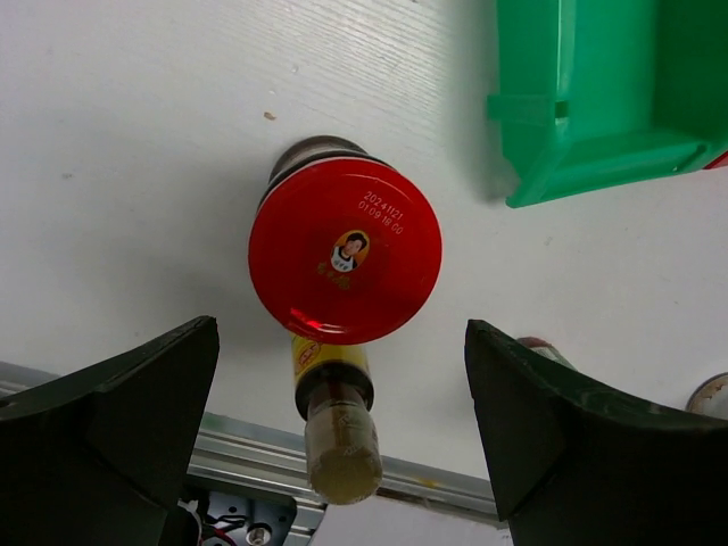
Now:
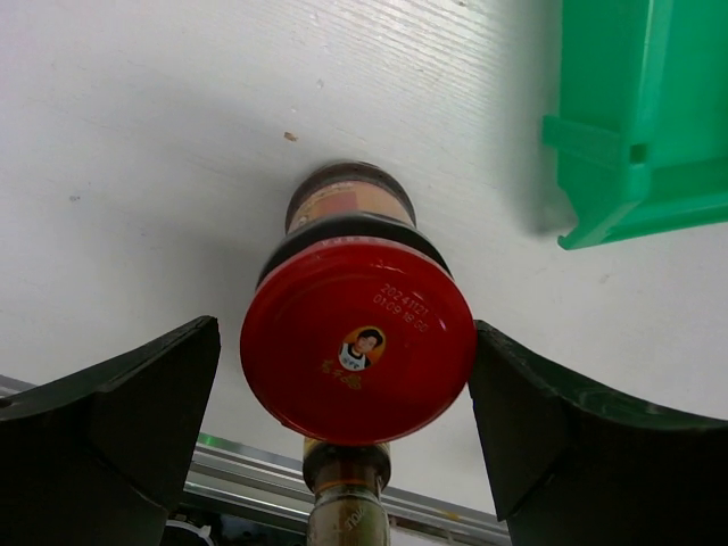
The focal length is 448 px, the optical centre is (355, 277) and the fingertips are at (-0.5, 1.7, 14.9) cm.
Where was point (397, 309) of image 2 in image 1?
[377, 214]
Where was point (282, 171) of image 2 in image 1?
[263, 147]
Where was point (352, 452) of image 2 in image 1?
[340, 369]
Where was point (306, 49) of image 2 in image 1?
[282, 38]
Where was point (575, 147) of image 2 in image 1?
[513, 114]
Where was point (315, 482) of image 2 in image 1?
[308, 404]
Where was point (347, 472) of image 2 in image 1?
[336, 390]
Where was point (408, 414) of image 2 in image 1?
[392, 311]
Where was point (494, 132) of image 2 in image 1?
[446, 111]
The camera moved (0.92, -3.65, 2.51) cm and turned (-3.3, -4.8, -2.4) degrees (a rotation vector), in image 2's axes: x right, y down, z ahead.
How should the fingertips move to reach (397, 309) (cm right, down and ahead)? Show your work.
In image 1: (377, 214)
Lens distortion: small
Without the rotation = (377, 214) rotated by (3.3, 4.8, 2.4) degrees = (418, 189)
Shift in y = 189 − 309 = -120 px
Pixels from centre = 189 − 277 = -88 px
Depth = (focal length × move down − pixels from centre × move ahead) ÷ shift = (448 × (-3.65) − (-88) × 2.51) ÷ (-120) = (-1635.2 − (-220.88)) ÷ (-120) = -1414.32 ÷ (-120) = 11.8 cm
Right of the camera = (x − centre x) × depth ÷ focal length = (397 − 355) × 11.8 ÷ 448 = 1.1 cm
Down from the camera = (y − centre y) × depth ÷ focal length = (309 − 277) × 11.8 ÷ 448 = 0.8 cm
Offset = (right, down, depth) − fingertips = (1.1, 0.8, 11.8) − (-0.5, 1.7, 14.9) = (1.6, -0.9, -3.1) cm
Between the fingers? no
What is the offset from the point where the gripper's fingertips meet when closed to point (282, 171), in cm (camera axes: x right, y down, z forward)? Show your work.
In image 1: (263, 147)
Lens distortion: small
Without the rotation = (263, 147) rotated by (3.3, 4.8, 2.4) degrees = (306, 117)
Shift in y = 117 − 171 = -54 px
Pixels from centre = 117 − 277 = -160 px
Depth = (focal length × move down − pixels from centre × move ahead) ÷ shift = (448 × (-3.65) − (-160) × 2.51) ÷ (-54) = (-1635.2 − (-401.6)) ÷ (-54) = -1233.6 ÷ (-54) = 22.8 cm
Right of the camera = (x − centre x) × depth ÷ focal length = (282 − 355) × 22.8 ÷ 448 = -3.7 cm
Down from the camera = (y − centre y) × depth ÷ focal length = (171 − 277) × 22.8 ÷ 448 = -5.4 cm
Offset = (right, down, depth) − fingertips = (-3.7, -5.4, 22.8) − (-0.5, 1.7, 14.9) = (-3.2, -7.1, 7.9) cm
Between the fingers? no
